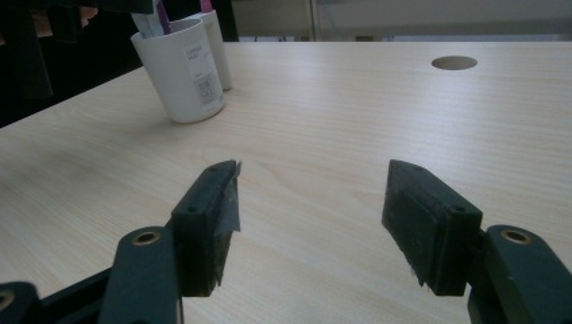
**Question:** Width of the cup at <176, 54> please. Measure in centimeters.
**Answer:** 6.9 cm

